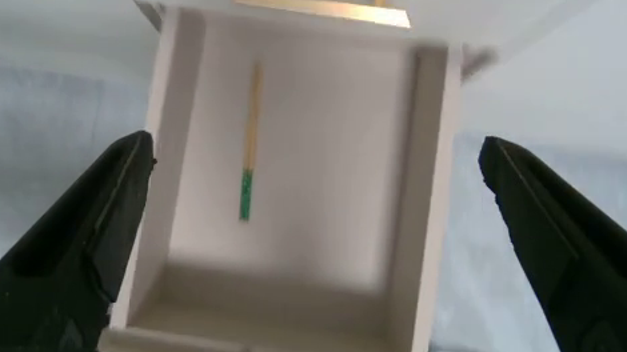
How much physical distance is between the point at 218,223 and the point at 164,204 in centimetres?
8.9

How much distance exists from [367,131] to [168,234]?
0.315 m

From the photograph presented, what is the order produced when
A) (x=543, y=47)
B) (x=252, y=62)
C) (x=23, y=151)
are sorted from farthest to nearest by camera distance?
1. (x=23, y=151)
2. (x=252, y=62)
3. (x=543, y=47)

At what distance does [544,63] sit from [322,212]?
336 mm

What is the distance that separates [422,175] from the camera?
55.7cm

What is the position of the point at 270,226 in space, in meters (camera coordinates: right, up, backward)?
(-0.063, -0.071, -0.625)

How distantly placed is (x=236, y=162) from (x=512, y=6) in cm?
40.9

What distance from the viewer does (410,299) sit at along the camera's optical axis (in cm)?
53.0

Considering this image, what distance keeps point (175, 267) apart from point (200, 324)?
99 millimetres

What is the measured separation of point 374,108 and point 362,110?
17 millimetres

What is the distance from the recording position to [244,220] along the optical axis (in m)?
0.622

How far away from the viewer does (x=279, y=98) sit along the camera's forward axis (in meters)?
0.623

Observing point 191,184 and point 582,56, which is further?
point 191,184

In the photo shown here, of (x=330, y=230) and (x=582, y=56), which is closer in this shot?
(x=582, y=56)

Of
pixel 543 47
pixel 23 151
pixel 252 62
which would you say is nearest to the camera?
pixel 543 47

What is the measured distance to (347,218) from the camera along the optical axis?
0.631 m

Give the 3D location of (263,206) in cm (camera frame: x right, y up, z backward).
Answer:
(-7.3, -4.2, -62.5)

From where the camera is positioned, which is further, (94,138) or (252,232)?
(94,138)

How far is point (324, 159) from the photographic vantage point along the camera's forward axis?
63.2 cm

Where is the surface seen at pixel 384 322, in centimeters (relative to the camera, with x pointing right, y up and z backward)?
(9.7, -20.1, -61.9)

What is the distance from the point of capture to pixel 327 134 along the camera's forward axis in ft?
2.070

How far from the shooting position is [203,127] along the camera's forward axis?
61.2cm

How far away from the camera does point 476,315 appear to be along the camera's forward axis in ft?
3.321
